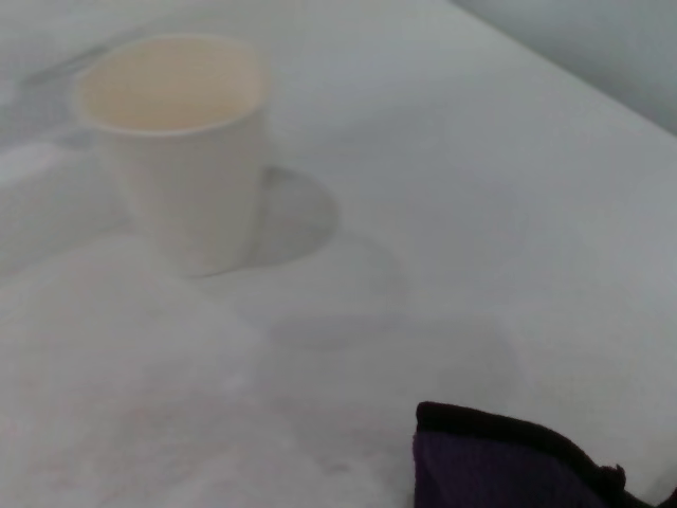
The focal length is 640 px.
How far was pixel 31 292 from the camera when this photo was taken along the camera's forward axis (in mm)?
290

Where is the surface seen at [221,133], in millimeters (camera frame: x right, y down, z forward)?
(-47, -46, 243)

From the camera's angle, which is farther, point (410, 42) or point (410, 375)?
point (410, 42)

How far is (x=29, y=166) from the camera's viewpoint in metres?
0.35

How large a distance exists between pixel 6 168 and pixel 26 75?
88 mm

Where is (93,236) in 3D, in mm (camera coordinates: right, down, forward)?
(-123, -9, 314)

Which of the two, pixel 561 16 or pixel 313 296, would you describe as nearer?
pixel 313 296

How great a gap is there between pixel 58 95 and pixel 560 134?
0.30 m

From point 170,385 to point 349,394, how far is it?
7.2cm

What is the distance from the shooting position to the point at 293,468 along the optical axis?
0.24 meters

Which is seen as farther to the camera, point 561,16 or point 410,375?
point 561,16

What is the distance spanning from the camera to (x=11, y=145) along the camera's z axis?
357 millimetres

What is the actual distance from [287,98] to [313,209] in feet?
0.32

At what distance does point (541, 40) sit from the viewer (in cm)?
42.5

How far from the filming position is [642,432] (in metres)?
0.25

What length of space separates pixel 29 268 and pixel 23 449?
0.302 feet

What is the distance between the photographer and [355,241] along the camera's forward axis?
1.030 feet

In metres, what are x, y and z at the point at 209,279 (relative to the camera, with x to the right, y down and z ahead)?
(-0.063, 0.011, 0.296)

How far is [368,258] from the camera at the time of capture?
0.31m

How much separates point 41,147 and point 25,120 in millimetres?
29

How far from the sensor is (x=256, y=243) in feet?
1.02
